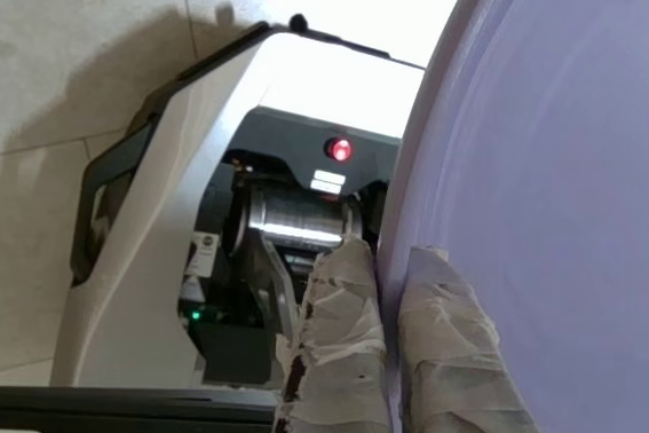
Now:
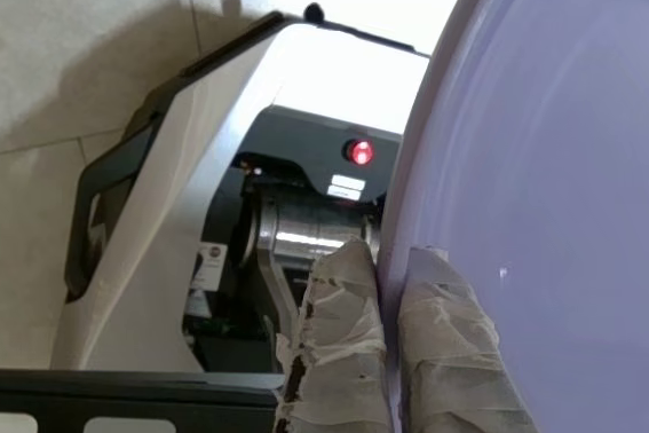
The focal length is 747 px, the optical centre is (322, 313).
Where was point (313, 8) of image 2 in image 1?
[297, 18]
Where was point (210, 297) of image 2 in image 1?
[203, 283]
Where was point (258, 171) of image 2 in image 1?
[249, 168]
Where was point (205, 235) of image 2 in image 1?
[198, 225]
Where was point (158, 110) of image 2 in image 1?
[155, 111]
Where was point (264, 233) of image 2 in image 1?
[254, 224]
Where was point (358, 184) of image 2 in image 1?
[339, 179]
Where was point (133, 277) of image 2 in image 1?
[132, 263]
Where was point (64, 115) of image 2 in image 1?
[71, 116]
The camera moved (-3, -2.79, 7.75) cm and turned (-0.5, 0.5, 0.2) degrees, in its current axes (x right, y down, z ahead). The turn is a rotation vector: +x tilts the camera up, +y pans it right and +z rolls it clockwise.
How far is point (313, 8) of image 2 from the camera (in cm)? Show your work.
In image 1: (297, 18)
Lens distortion: small
With the camera's turn undone = (297, 18) rotated by (0.5, -0.5, -0.2) degrees = (289, 10)
Shift in x = 289 − 313 = -24 px
Pixels from centre = 289 − 322 = -33 px
Depth = (focal length × move right − pixels from centre × move ahead) ÷ shift = (747 × (-3) − (-33) × 7.75) ÷ (-24) = (-2241 − (-255.75)) ÷ (-24) = -1985.25 ÷ (-24) = 82.7 cm
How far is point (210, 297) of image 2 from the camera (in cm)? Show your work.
In image 1: (203, 283)
Lens distortion: small
With the camera's turn undone = (203, 283) rotated by (0.5, -0.5, -0.2) degrees = (196, 277)
Shift in y = 277 − 297 = -20 px
Pixels from centre = 277 − 313 = -36 px
Depth = (focal length × move down − pixels from centre × move ahead) ÷ shift = (747 × (-2.79) − (-36) × 7.75) ÷ (-20) = (-2084.13 − (-279)) ÷ (-20) = -1805.13 ÷ (-20) = 90.3 cm
